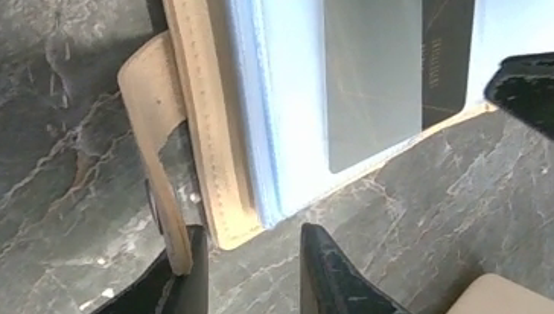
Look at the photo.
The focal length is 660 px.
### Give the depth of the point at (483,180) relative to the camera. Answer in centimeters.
roughly 24.5 centimeters

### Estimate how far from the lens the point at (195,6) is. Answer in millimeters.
roughly 133 millimeters

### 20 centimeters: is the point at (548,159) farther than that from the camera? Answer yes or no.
yes

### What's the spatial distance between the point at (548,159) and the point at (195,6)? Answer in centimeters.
roughly 18.8 centimeters

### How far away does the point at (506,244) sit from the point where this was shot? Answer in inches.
roughly 10.9 inches

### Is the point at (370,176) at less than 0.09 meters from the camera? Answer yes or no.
no

